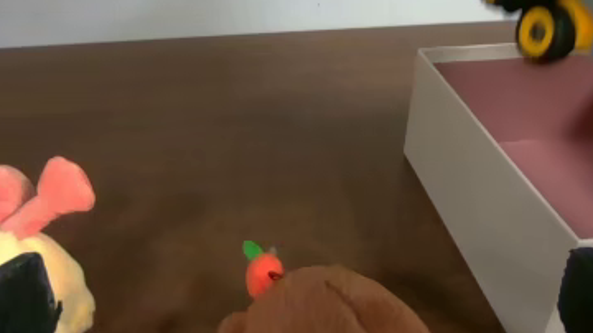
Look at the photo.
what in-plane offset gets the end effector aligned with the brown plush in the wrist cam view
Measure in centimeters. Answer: right: 0.6 centimetres, down: 8.6 centimetres
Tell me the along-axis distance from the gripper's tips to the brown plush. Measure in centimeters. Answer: 6.1 centimetres
